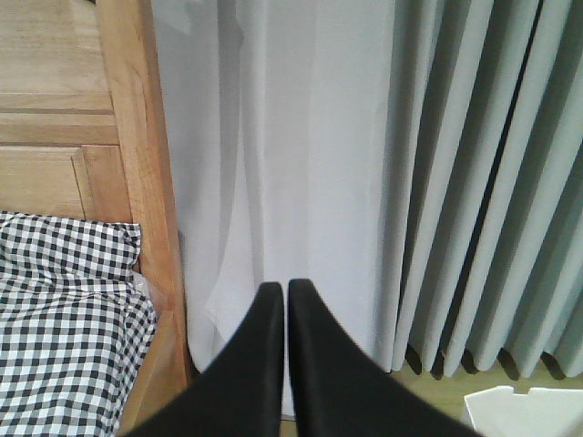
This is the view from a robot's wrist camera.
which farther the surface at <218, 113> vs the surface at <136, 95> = The surface at <218, 113>
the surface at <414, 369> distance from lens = 128 centimeters
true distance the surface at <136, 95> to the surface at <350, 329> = 64 centimeters
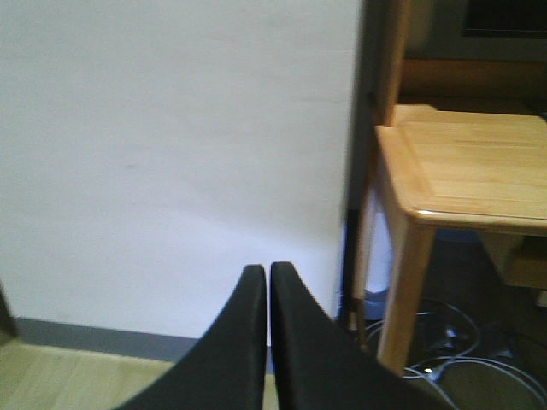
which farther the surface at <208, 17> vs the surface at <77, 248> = The surface at <77, 248>
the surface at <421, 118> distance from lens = 84 centimeters
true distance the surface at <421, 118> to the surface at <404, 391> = 85 centimeters
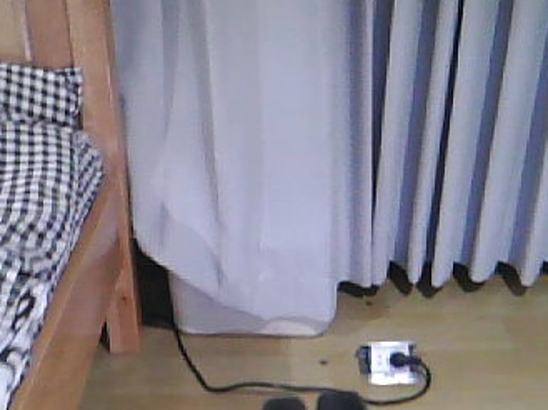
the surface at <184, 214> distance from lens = 158 centimeters
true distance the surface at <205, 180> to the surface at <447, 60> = 53 centimeters
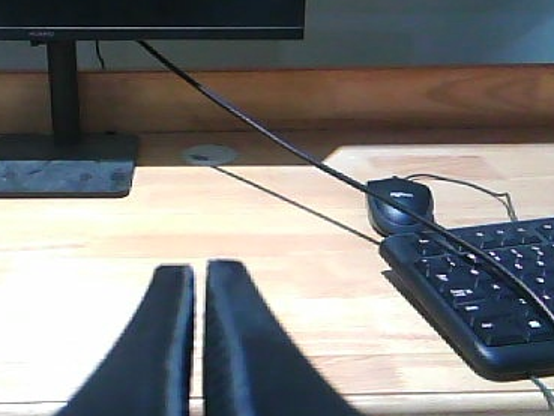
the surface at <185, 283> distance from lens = 11 centimeters
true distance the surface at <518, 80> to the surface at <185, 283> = 96 centimeters
